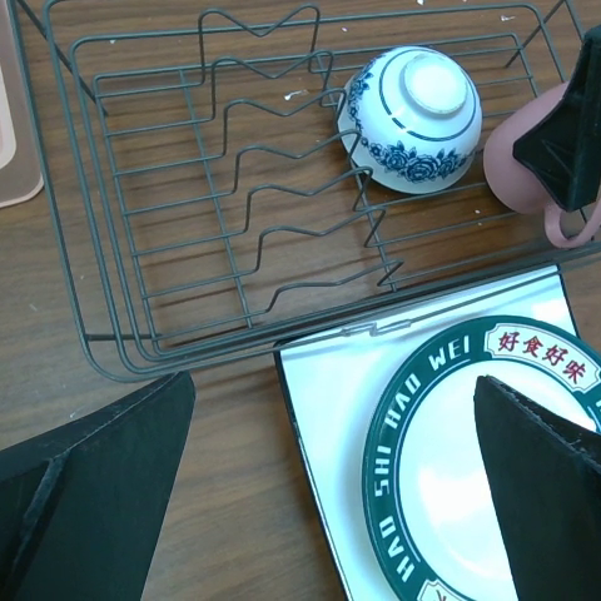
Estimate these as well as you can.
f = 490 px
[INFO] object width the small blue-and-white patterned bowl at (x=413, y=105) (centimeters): 11
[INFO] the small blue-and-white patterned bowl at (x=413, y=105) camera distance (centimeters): 34
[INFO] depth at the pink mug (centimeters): 38
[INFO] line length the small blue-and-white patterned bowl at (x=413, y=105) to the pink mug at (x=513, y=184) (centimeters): 10
